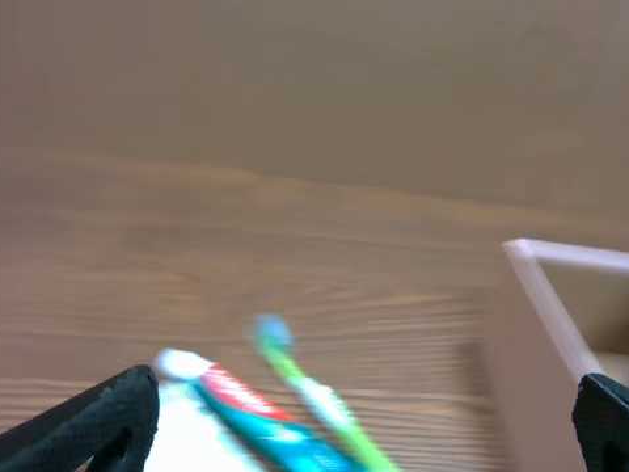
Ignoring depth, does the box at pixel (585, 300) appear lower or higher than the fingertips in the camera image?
Higher
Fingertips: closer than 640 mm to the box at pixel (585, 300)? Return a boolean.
True
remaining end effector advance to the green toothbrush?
194 mm
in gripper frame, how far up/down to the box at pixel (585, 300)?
Down by 131 mm
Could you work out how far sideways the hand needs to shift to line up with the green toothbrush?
Left by 75 mm
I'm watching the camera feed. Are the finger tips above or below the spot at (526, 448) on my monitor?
Above
